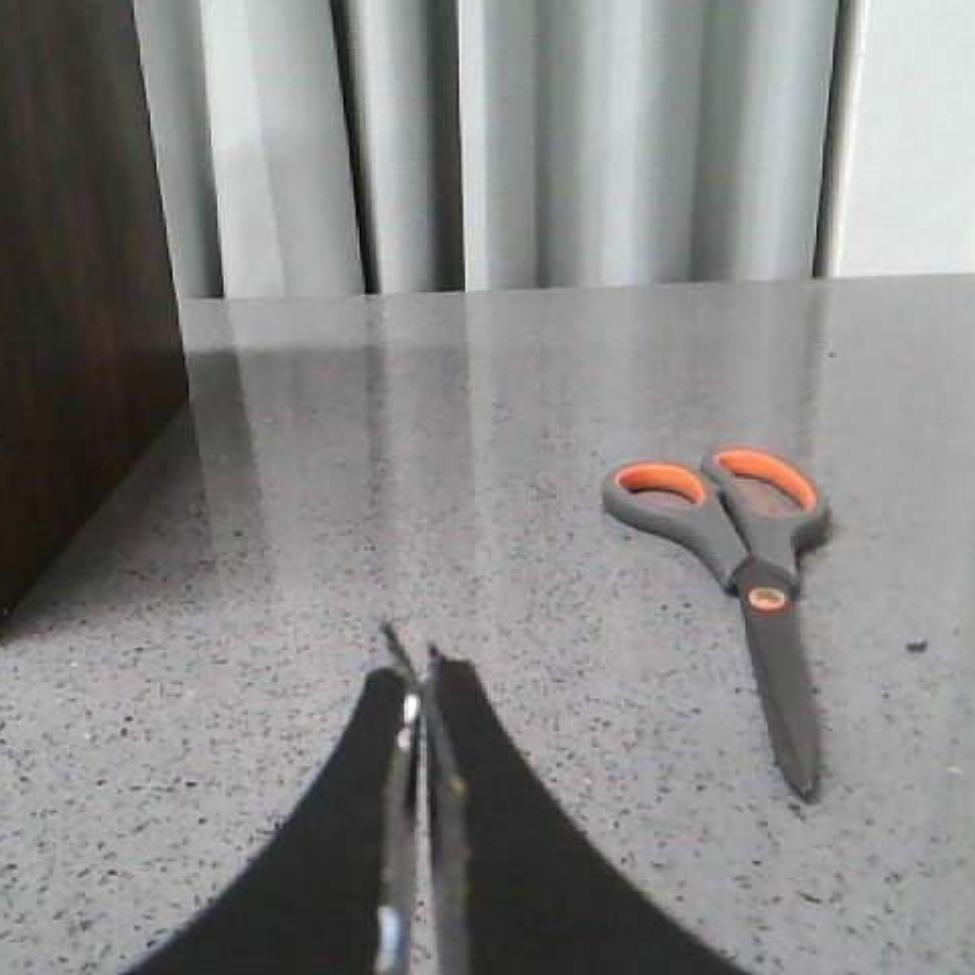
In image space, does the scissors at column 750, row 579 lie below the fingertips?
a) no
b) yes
a)
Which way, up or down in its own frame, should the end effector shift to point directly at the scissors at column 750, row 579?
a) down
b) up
a)
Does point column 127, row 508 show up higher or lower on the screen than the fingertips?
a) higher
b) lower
a)
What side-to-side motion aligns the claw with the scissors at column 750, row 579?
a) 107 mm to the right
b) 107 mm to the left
a)
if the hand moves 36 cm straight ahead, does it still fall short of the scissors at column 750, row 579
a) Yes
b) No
b)
